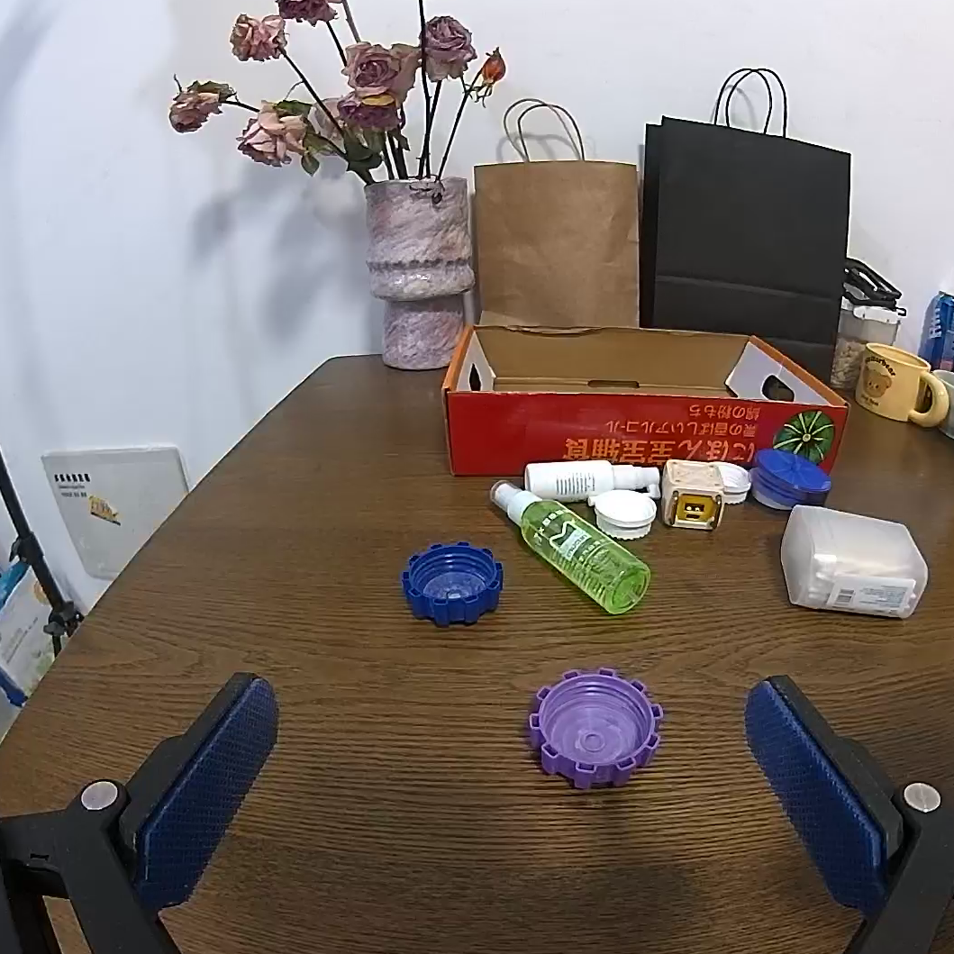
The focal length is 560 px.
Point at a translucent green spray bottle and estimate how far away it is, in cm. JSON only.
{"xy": [579, 549], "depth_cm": 30.0}
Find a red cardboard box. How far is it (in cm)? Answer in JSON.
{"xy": [640, 435], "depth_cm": 40.5}
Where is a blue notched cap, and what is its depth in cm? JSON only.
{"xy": [451, 581], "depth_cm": 30.3}
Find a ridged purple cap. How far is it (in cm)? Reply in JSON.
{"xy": [597, 739], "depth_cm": 21.2}
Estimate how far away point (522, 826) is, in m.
0.191
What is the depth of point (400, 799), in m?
0.200
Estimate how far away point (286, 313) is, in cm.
73.6
